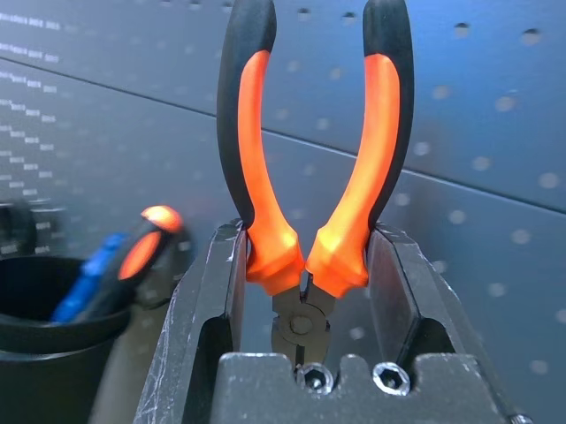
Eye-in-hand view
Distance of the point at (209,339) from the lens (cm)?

8.7 centimeters.

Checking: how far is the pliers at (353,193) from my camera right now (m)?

0.123 meters.

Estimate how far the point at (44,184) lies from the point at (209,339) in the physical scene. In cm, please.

30.6 centimeters.

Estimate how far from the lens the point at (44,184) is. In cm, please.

31.7 centimeters.

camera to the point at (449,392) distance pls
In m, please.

0.064 meters.

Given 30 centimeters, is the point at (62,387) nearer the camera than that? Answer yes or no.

Yes.

